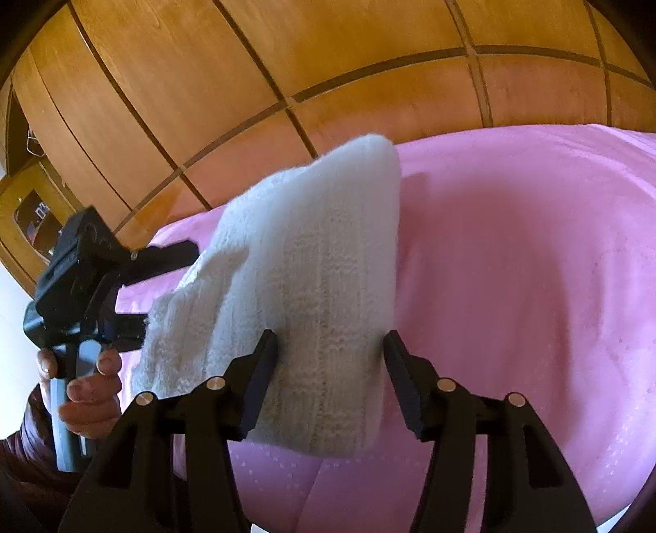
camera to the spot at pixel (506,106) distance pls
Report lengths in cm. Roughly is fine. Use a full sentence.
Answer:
The spot at pixel (506,106) has a depth from the camera of 33 cm.
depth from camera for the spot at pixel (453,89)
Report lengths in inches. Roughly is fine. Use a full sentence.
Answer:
The range from the camera to the spot at pixel (453,89) is 13 in.
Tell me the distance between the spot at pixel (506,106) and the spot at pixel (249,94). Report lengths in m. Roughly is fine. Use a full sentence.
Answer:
Going straight from the spot at pixel (506,106) to the spot at pixel (249,94) covers 0.54 m.
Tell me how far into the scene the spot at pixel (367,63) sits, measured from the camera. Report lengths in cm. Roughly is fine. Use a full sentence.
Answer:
From the viewpoint of this photo, the spot at pixel (367,63) is 33 cm away.
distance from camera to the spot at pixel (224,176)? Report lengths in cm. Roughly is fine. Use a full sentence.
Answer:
From where the picture was taken, the spot at pixel (224,176) is about 58 cm away.
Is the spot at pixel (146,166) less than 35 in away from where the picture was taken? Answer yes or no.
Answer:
yes
